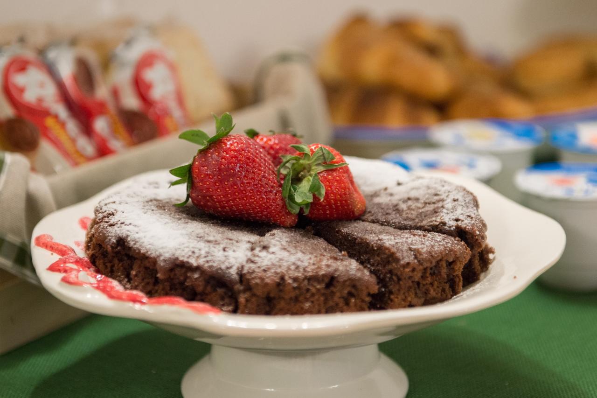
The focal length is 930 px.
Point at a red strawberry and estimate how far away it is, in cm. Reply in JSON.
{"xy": [232, 178], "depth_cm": 38.7}
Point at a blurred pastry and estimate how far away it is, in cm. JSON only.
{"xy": [382, 61], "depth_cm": 74.3}
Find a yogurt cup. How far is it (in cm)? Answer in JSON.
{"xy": [447, 162], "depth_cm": 60.9}
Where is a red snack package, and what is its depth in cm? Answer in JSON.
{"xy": [87, 95], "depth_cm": 56.9}
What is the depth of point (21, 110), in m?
0.522
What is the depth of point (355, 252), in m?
0.393
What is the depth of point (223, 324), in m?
0.345
